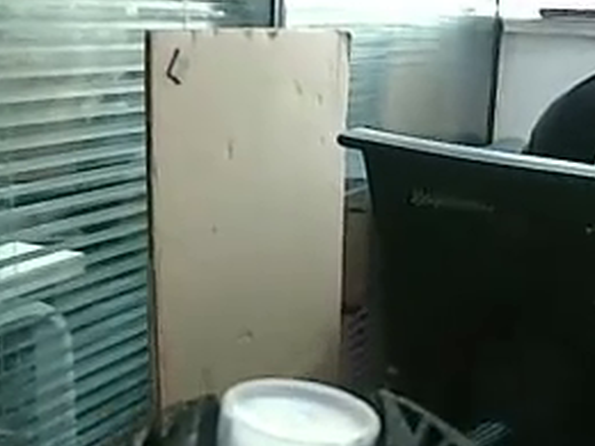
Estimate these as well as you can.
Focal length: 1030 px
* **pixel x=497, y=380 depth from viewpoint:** 0.701 m
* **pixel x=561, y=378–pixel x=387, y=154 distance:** 0.189 m
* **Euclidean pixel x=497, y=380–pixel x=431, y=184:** 0.151 m
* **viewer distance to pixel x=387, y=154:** 0.664 m
